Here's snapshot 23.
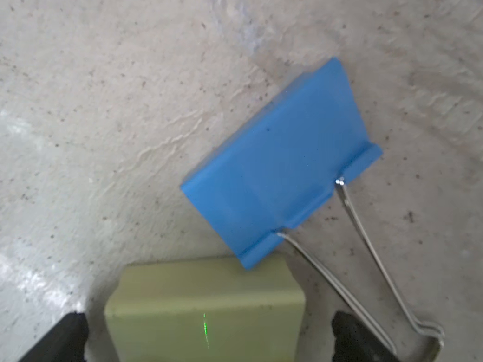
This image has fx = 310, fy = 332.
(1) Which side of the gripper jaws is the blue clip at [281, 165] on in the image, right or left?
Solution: right
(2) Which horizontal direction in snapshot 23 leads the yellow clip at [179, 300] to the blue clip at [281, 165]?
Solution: right
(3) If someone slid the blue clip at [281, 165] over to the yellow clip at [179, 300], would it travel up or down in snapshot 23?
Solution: down
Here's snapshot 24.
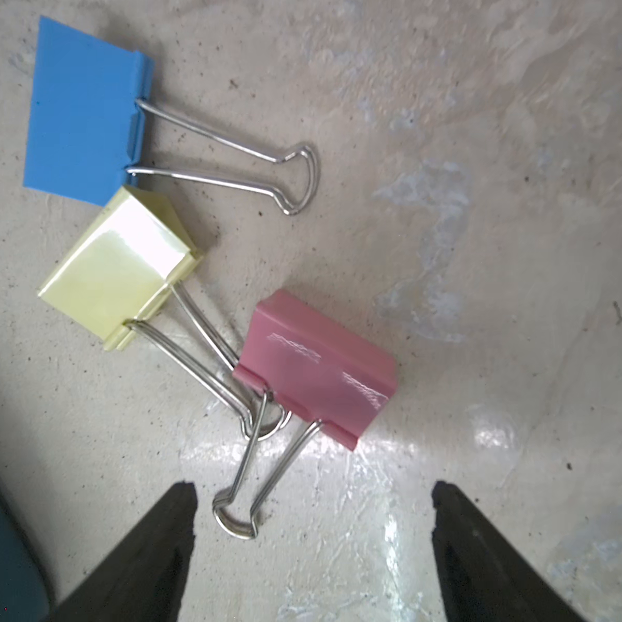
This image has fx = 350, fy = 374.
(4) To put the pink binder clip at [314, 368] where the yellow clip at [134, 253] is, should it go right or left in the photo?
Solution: left
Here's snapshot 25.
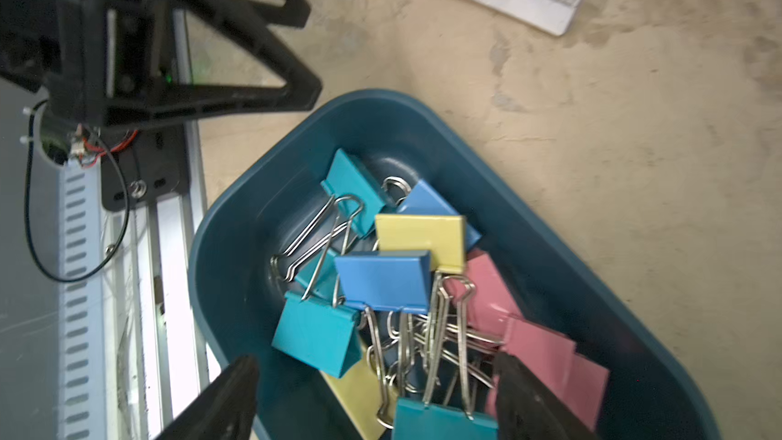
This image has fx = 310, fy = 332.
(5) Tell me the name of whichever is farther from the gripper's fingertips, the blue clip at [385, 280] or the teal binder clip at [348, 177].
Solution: teal binder clip
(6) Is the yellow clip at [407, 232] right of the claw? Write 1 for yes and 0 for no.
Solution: 1
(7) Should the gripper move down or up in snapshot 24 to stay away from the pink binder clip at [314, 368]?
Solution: down
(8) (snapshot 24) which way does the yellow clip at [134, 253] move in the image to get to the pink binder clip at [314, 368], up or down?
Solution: down
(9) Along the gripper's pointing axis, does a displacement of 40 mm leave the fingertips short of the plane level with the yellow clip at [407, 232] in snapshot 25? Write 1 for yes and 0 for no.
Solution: 1
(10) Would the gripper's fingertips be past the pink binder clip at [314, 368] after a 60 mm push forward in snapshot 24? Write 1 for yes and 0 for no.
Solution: 1
